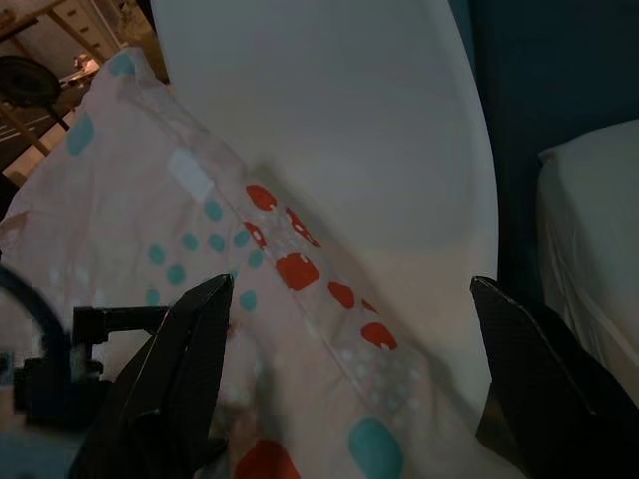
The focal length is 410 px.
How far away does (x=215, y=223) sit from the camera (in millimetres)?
328

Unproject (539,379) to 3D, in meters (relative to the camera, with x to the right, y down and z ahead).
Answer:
(0.043, 0.028, 0.079)

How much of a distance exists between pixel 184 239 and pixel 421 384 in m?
0.209

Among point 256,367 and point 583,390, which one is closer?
point 583,390

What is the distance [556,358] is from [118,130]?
0.390 metres

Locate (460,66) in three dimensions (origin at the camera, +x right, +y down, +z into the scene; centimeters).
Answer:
(14.4, -17.2, 41.2)

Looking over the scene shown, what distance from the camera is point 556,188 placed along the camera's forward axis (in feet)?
1.645

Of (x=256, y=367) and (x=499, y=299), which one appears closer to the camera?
(x=499, y=299)

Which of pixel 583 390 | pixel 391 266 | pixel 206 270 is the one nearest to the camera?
pixel 583 390

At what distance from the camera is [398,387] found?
23.0 centimetres

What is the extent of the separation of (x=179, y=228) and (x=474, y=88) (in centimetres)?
32.8

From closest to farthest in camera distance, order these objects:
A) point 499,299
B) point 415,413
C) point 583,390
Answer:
point 583,390 → point 499,299 → point 415,413

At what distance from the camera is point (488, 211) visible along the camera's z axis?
396mm

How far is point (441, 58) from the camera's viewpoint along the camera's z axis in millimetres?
408

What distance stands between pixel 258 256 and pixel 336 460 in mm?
148

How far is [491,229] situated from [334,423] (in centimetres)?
25.3

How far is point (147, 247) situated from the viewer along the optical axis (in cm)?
33.4

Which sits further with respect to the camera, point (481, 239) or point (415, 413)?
point (481, 239)

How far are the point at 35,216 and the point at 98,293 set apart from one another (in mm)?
118

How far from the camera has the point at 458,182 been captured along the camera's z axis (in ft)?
1.384

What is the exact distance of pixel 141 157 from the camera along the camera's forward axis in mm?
360

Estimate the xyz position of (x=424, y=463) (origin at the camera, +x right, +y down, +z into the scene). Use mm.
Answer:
(53, 115, 202)

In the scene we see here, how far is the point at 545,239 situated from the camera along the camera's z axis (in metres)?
0.503
